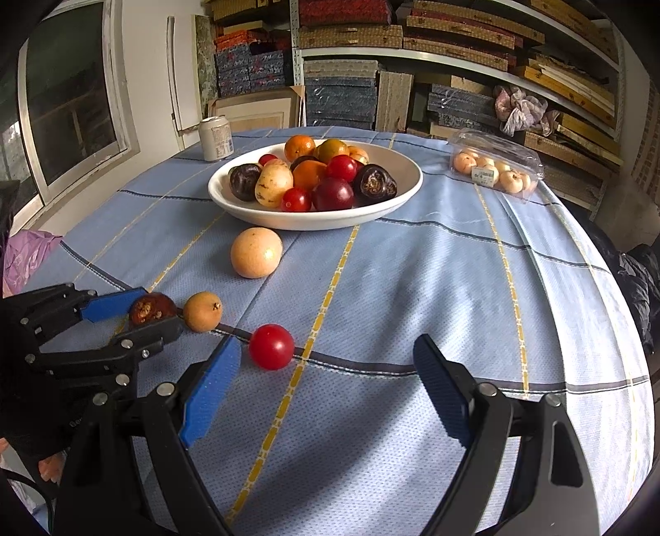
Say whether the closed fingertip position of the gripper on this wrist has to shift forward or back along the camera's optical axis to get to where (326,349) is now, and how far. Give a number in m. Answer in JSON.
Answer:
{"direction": "forward", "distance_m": 0.025}

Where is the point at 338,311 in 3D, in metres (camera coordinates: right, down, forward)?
(0.009, 0.028, 0.175)

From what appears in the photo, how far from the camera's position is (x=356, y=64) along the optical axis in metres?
0.975

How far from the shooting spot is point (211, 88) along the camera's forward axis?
1.226m

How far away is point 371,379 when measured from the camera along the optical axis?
13.7 cm

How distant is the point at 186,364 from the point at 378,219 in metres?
0.221

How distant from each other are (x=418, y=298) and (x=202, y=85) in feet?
5.842

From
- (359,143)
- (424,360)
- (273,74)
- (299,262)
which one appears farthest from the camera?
(273,74)

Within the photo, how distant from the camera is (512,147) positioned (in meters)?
0.321

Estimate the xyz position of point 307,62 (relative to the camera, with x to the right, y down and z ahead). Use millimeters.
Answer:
(-100, -1132, 1026)

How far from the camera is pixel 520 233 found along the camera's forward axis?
0.240m

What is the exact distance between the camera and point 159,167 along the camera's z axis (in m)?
0.445

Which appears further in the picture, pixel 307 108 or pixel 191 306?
pixel 307 108

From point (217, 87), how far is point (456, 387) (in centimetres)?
191.5

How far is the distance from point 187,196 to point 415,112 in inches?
51.71

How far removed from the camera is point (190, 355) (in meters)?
0.149

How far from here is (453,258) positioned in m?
0.211

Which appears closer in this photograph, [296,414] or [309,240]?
[296,414]

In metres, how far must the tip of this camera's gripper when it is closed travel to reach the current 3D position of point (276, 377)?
0.042

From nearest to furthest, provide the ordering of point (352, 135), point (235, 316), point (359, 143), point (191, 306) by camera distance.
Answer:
point (191, 306)
point (235, 316)
point (359, 143)
point (352, 135)

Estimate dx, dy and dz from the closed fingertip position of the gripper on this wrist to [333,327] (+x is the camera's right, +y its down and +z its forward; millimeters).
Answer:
(4, 1, 37)

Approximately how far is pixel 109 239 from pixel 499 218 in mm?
531

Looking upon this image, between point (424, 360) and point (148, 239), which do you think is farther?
point (148, 239)

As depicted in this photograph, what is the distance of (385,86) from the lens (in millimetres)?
1016

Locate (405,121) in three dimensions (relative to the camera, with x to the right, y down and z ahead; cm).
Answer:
(41.6, -78.9, 111.7)

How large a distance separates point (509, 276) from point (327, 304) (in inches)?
6.75

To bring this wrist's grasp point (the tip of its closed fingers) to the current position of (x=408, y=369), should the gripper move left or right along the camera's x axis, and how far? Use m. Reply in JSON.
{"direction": "right", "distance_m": 0.048}
